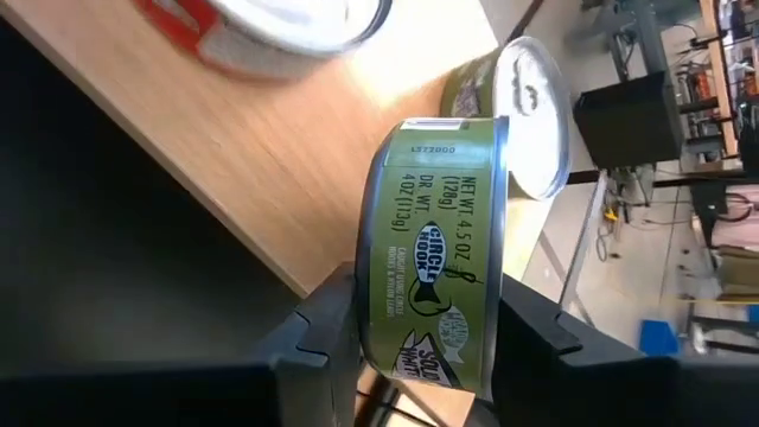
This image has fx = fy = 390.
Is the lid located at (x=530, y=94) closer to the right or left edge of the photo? Right.
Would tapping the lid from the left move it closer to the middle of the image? No.
